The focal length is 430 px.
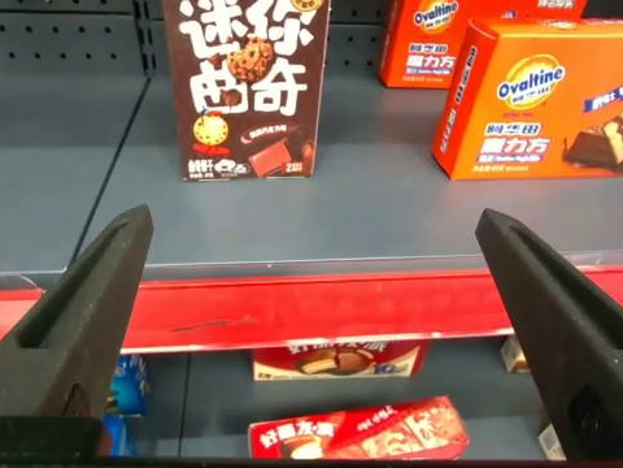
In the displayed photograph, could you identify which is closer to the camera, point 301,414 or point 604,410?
point 604,410

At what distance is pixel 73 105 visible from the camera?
374 mm

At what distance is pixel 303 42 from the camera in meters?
0.263

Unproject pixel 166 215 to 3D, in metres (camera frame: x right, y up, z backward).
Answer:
(-0.092, 0.012, -0.263)

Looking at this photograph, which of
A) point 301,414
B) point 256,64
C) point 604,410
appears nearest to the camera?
point 604,410

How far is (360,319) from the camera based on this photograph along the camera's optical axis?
24.9cm

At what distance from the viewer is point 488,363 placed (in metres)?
0.703

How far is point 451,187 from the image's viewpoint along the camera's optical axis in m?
0.313

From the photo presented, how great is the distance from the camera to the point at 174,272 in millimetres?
229

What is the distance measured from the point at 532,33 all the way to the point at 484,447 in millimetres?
560

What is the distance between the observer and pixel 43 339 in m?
0.075

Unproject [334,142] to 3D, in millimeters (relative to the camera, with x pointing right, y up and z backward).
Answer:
(18, 76, -355)

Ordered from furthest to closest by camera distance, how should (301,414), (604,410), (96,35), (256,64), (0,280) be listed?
1. (301,414)
2. (96,35)
3. (256,64)
4. (0,280)
5. (604,410)

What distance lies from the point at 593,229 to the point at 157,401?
1.905ft

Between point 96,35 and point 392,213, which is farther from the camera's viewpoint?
point 96,35

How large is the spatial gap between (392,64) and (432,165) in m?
0.161

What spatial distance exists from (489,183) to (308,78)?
15.5cm

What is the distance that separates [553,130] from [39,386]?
337 mm

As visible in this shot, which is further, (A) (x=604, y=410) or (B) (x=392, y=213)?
(B) (x=392, y=213)

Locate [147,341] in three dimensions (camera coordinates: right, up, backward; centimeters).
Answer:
(-9.2, -6.0, -23.1)

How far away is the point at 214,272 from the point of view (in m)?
0.232

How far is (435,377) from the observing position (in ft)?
2.222

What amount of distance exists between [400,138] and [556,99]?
117 mm
